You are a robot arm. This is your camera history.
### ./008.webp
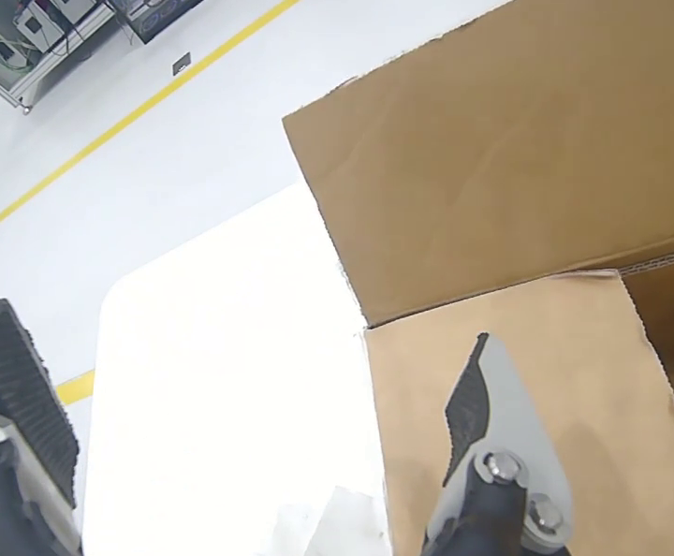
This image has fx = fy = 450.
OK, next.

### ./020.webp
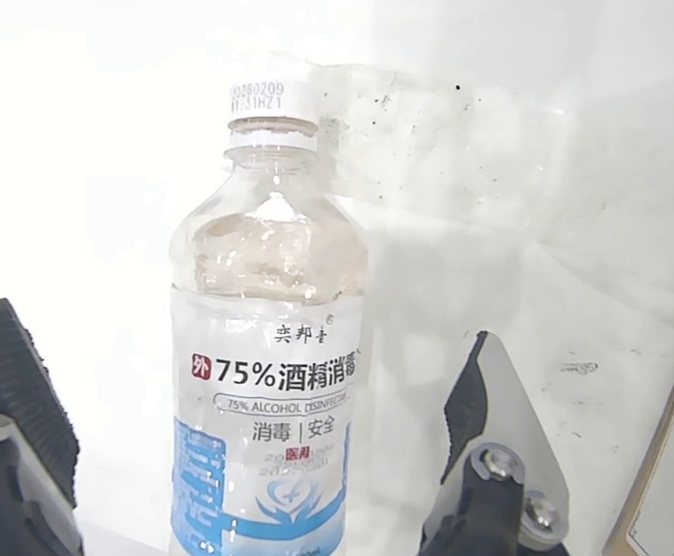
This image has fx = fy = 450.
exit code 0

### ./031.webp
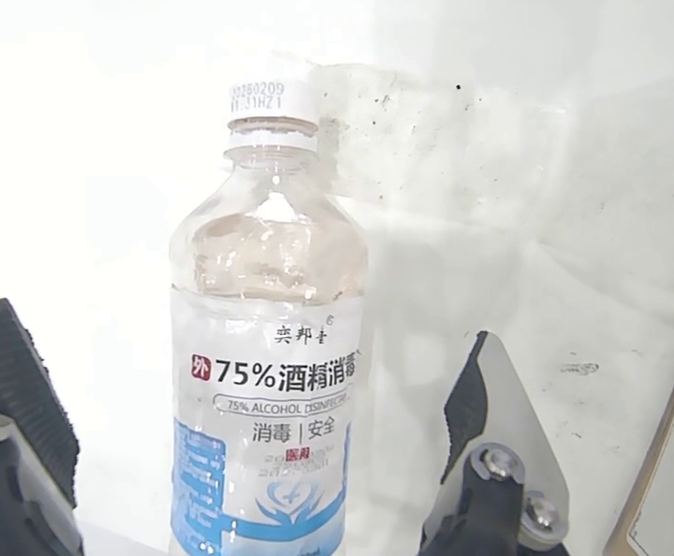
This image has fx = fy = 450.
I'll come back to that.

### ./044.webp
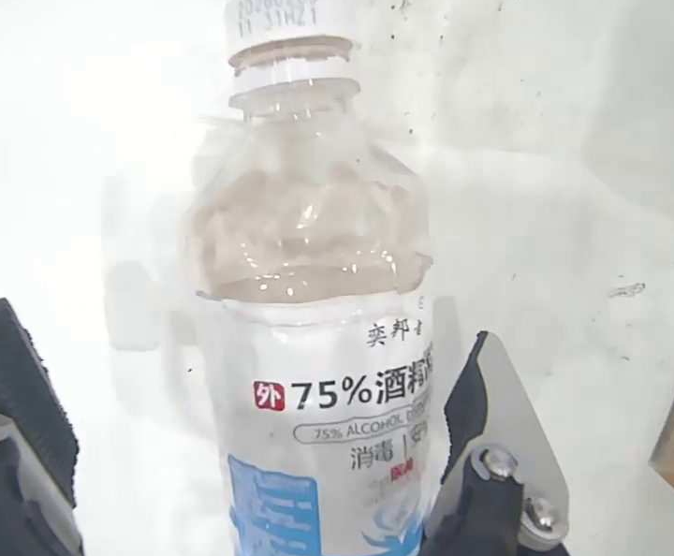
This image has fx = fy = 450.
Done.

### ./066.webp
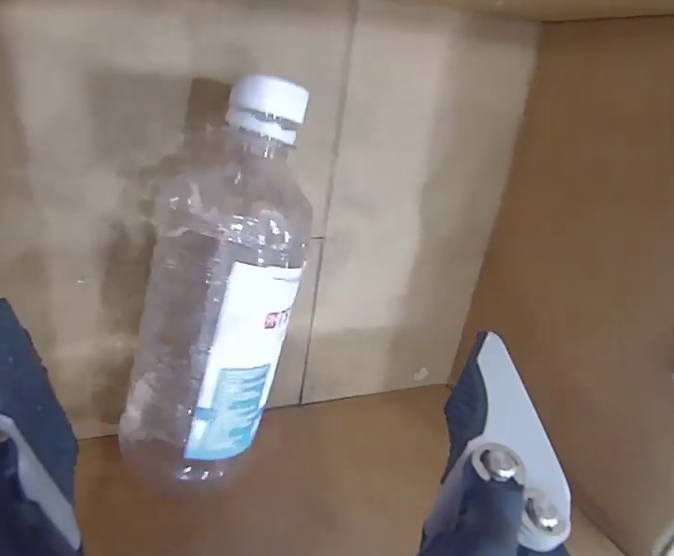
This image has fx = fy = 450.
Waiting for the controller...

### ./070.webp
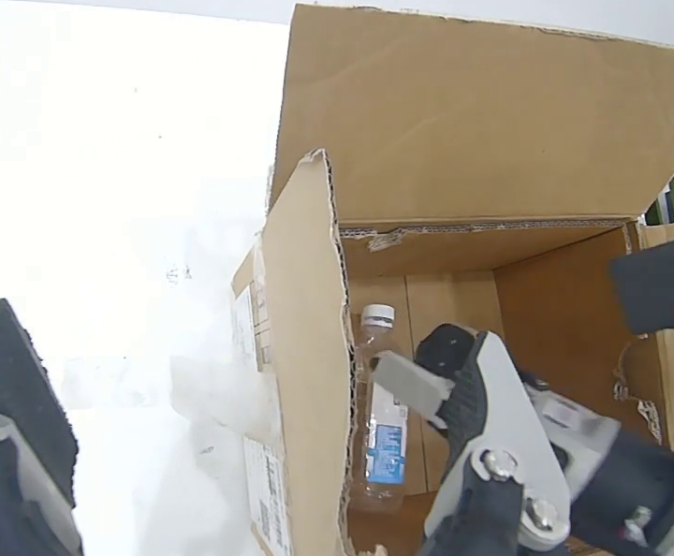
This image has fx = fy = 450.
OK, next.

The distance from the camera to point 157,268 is 40.2 cm.
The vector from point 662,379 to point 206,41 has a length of 51.1 cm.
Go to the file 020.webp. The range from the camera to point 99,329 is 19.2 cm.
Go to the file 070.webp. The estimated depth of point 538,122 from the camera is 30.6 cm.
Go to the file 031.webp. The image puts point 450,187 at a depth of 17.7 cm.
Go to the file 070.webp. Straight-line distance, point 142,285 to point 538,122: 33.0 cm.
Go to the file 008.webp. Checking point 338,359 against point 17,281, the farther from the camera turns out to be point 17,281.
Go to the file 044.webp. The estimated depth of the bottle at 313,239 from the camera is 9.7 cm.
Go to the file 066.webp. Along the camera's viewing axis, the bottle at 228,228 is 15.9 cm out.
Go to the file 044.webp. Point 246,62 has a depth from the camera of 10.1 cm.
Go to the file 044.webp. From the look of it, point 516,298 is 17.1 cm from the camera.
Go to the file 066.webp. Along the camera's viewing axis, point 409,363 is 31.5 cm out.
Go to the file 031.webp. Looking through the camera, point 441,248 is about 18.1 cm away.
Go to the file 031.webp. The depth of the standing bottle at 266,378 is 12.6 cm.
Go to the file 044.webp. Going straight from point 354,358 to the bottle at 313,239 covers 2.7 cm.
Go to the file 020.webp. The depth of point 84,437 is 20.1 cm.
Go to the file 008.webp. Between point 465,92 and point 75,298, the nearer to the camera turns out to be point 465,92.
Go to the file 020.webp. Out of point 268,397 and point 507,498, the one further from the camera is point 268,397.
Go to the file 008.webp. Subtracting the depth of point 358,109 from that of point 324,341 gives 21.6 cm.
